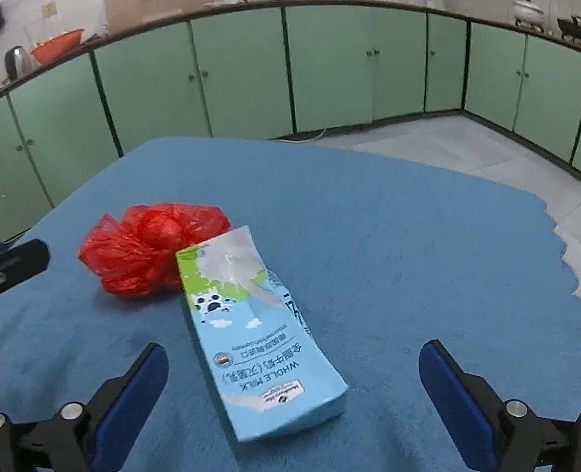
Prompt: What distance is the crumpled red bag at (x=150, y=252) from the camera at?
Response: 18.7 cm

Prompt: The carton at (x=258, y=340) vs pixel (x=419, y=213): is the first one nearer the camera? (Y/N)
Response: Y

Prompt: In this picture, how far from the camera is pixel (x=255, y=15)?
Response: 117.7 cm

Prompt: distance camera pixel (x=312, y=3)
Response: 122.0 cm

Prompt: farther from camera: pixel (x=128, y=120) than pixel (x=285, y=466)? (Y/N)
Response: Y

Prompt: What's the depth to pixel (x=39, y=211)?
Response: 119.1 cm

Prompt: what is distance of pixel (x=551, y=168) to the camera
Response: 134.9 cm

